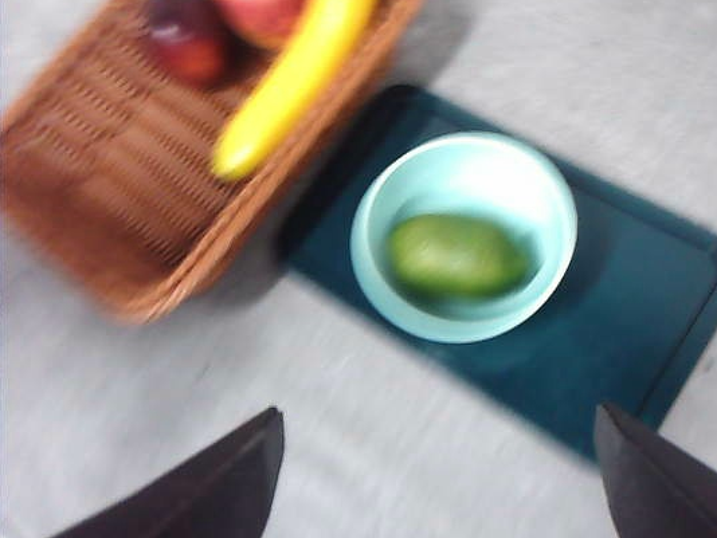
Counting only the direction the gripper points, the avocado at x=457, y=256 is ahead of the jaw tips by 21 cm.
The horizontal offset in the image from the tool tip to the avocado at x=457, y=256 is 1 cm right.
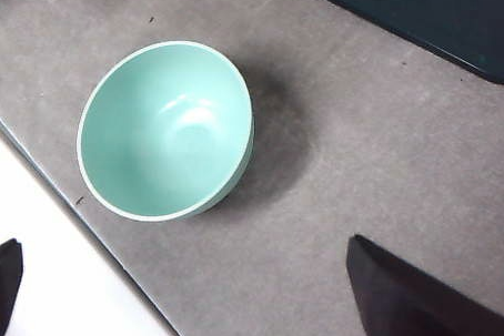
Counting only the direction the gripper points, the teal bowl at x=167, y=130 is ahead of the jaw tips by 24 cm.
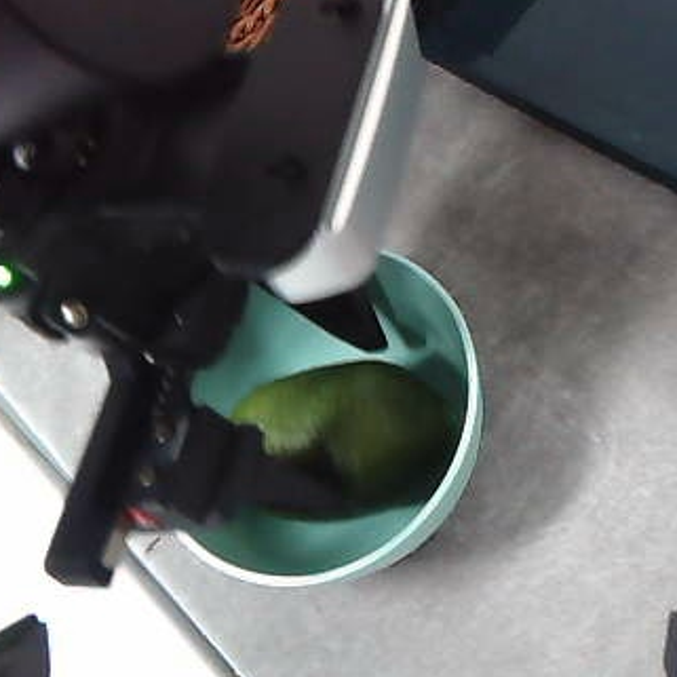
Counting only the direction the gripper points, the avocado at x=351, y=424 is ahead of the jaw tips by 18 cm.
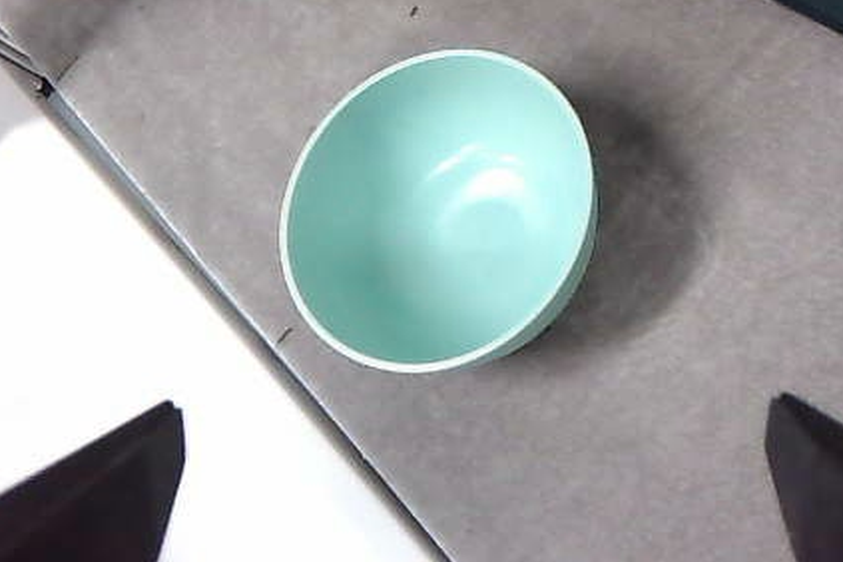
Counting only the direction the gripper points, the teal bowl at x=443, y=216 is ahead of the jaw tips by 24 cm.
